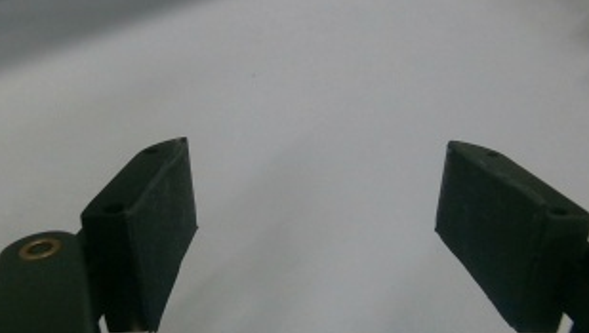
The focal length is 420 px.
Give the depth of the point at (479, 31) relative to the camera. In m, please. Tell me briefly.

The point at (479, 31) is at a depth of 0.272 metres.

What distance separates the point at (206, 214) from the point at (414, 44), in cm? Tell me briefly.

Measured point to point, the point at (206, 214) and the point at (414, 44) are 16.4 centimetres apart.

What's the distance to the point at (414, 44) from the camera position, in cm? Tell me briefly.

The range from the camera to the point at (414, 44) is 24.8 centimetres.

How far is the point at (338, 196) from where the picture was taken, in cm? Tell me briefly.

The estimated depth of the point at (338, 196) from the camera is 18.1 centimetres.

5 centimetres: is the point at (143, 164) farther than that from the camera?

yes

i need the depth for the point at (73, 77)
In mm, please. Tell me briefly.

The point at (73, 77) lies at roughly 178 millimetres from the camera.

